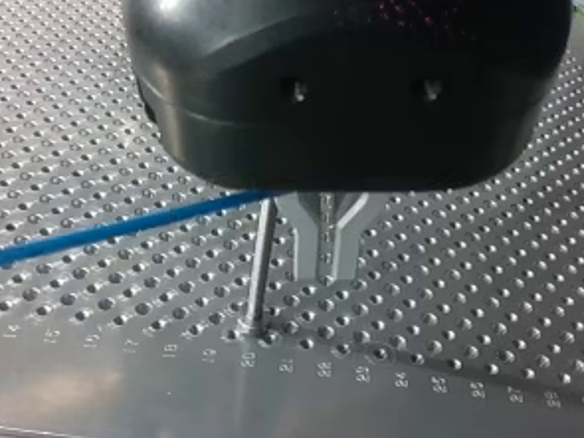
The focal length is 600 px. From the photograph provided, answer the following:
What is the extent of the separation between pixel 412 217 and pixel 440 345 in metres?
0.111

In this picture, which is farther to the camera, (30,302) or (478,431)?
(30,302)

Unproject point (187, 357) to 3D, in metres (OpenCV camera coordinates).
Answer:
(-0.053, 0.070, 0.302)

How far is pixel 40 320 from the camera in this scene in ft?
1.009

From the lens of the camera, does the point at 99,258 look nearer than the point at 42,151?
Yes

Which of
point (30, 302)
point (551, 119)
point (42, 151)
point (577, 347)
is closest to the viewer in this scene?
point (30, 302)

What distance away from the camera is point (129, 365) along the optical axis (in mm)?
294

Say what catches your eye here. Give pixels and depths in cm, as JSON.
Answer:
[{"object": "thin post", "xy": [260, 268], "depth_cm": 29.4}]

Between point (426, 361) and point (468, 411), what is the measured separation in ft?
0.108

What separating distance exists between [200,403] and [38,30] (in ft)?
1.390

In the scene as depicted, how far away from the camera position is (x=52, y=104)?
467 millimetres

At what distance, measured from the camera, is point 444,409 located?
0.300 m

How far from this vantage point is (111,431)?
266 mm

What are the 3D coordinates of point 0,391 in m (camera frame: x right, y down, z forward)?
(-0.134, 0.079, 0.273)

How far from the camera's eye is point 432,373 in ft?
1.036

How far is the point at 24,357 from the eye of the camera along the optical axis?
0.290 meters

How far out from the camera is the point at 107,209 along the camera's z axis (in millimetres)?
385

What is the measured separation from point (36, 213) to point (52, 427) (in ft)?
0.497
